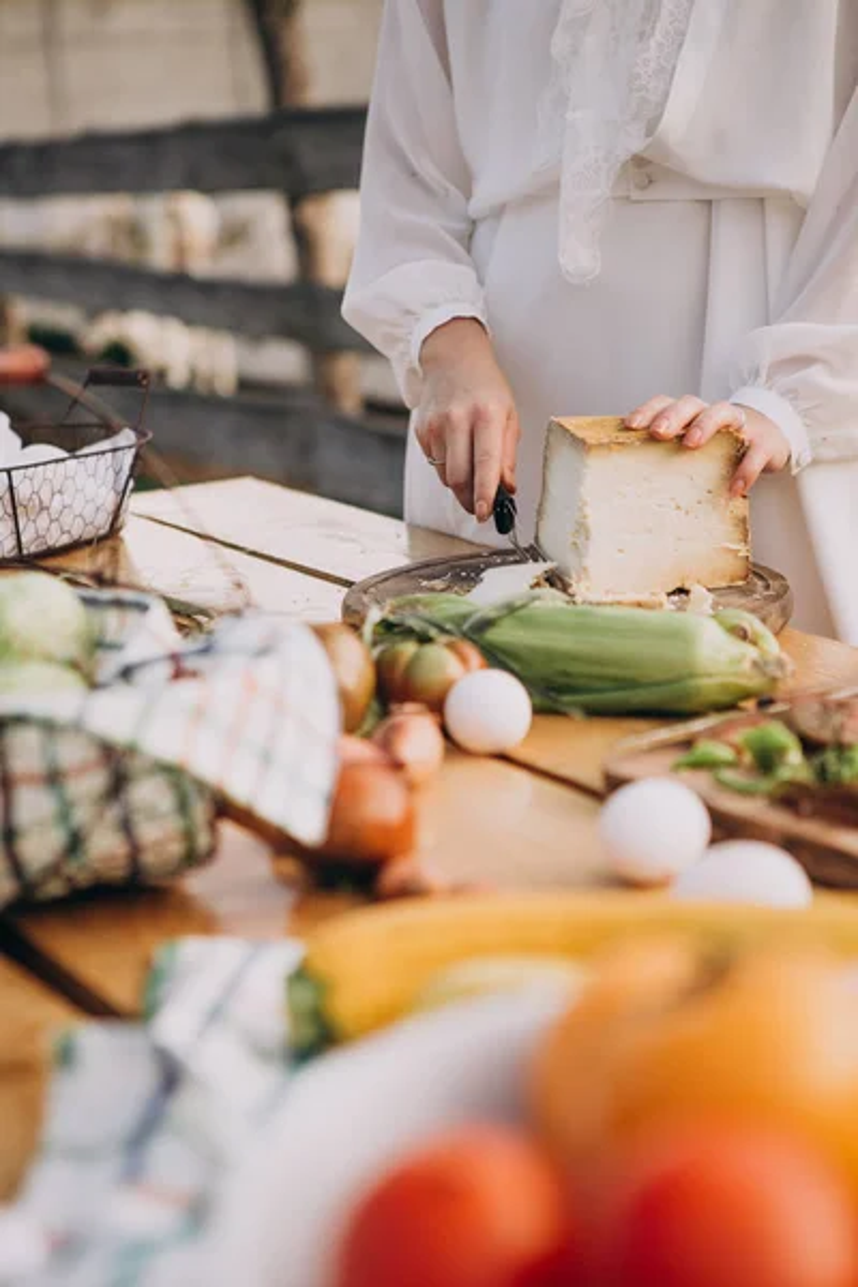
**Compute the depth of the slice of cheese in camera coordinates.**
1.57 metres

**From the corn husk at (x=605, y=653), how far is the slice of cheese at (x=640, y=511)?**
0.31 metres

**What distance separates the brown onion at (x=348, y=672) from the camera?**
1.19 metres

